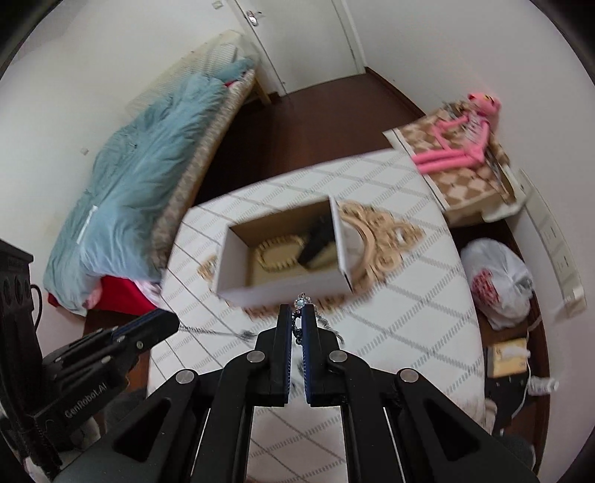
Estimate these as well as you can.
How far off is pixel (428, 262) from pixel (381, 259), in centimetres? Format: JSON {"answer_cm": 7.0}
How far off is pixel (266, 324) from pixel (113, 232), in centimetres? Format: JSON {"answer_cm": 48.8}
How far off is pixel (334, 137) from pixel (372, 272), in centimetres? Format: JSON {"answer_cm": 121.4}
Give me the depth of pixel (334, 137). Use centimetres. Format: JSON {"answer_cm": 127.0}
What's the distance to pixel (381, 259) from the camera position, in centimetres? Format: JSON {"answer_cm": 31.5}
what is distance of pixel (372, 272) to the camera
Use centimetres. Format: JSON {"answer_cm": 31.0}
